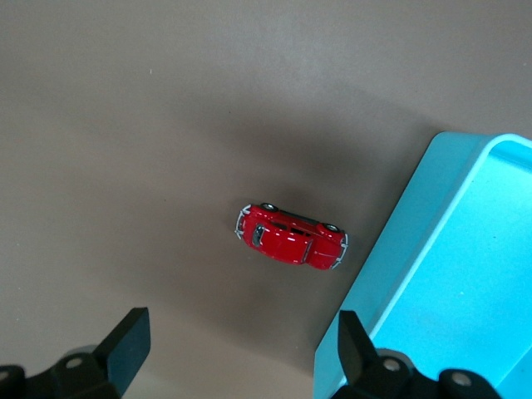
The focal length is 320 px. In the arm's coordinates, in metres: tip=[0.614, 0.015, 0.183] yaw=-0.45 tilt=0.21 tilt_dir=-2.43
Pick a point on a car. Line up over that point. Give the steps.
Car: pixel (293, 238)
Spot straight below the gripper: (269, 211)
Offset right in the picture ≈ 0.023 m
Offset up in the picture ≈ -0.020 m
Picture right, in the arm's axes = (cos(yaw), sin(yaw)) = (cos(-0.45), sin(-0.45)) = (0.900, -0.435)
Picture up, in the arm's axes = (-sin(yaw), cos(yaw)) = (0.435, 0.900)
Move = offset right · picture right + offset up · picture up = 0.023 · (0.900, -0.435) + (-0.020) · (0.435, 0.900) = (0.012, -0.028) m
Target = tip + move = (0.614, 0.015) + (0.012, -0.028) = (0.626, -0.013) m
Distance to move = √(0.012² + (-0.028)²) = 0.030 m
Already lined up (within 0.02 m)? 0.030 ≥ 0.02, so no
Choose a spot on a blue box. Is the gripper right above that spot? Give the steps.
Blue box: pixel (440, 294)
Spot straight below the gripper: (269, 211)
Offset right in the picture ≈ 0.187 m
Offset up in the picture ≈ -0.103 m
Picture right, in the arm's axes = (cos(yaw), sin(yaw)) = (cos(-0.45), sin(-0.45)) = (0.900, -0.435)
Picture up, in the arm's axes = (-sin(yaw), cos(yaw)) = (0.435, 0.900)
Move = offset right · picture right + offset up · picture up = 0.187 · (0.900, -0.435) + (-0.103) · (0.435, 0.900) = (0.123, -0.174) m
Target = tip + move = (0.614, 0.015) + (0.123, -0.174) = (0.737, -0.159) m
Distance to move = √(0.123² + (-0.174)²) = 0.213 m
Lined up (within 0.02 m)? 0.213 ≥ 0.02, so no
